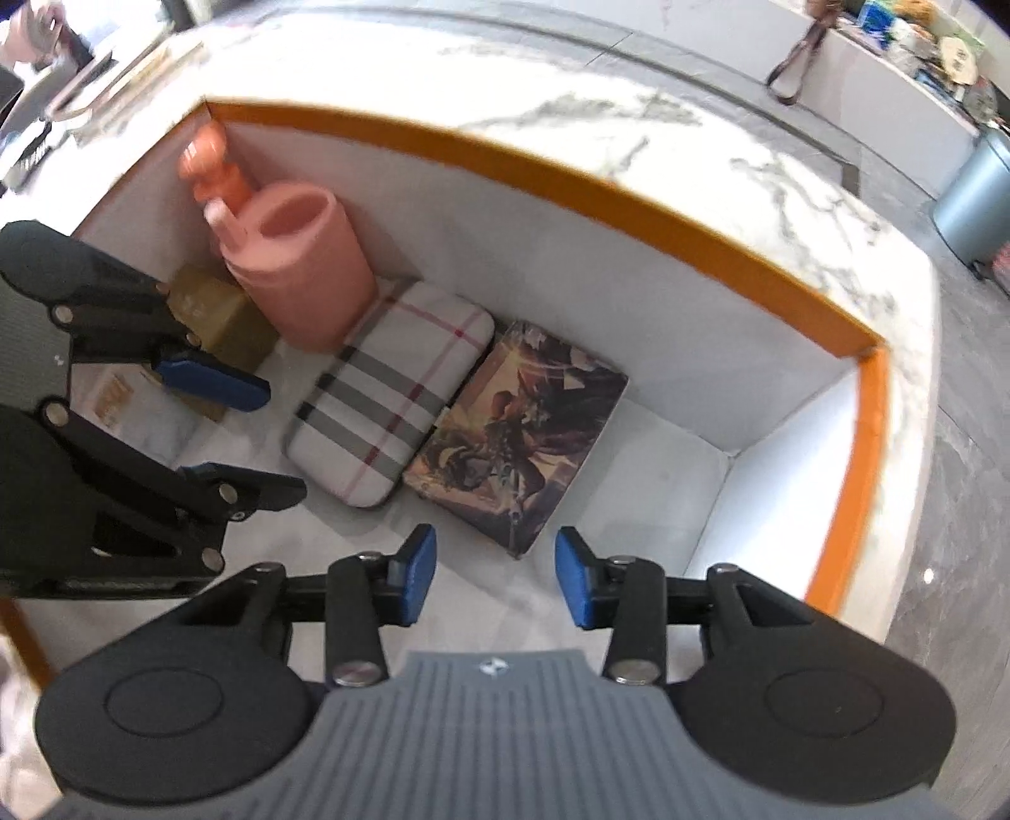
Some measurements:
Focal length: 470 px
<question>What's the depth to the item at pixel (303, 270) (cm)?</question>
<answer>17.6</answer>
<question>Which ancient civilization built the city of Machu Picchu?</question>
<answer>The Inca built Machu Picchu in the 15th century.</answer>
<question>How long is the illustrated box at pixel (518, 434) physically (cm)?</question>
<answer>8.6</answer>
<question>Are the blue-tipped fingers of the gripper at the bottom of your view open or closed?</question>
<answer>They are open, with a gap between them.</answer>
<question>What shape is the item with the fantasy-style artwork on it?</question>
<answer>Rectangular.</answer>
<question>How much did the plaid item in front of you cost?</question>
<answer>I can't tell its price just from looking at it.</answer>
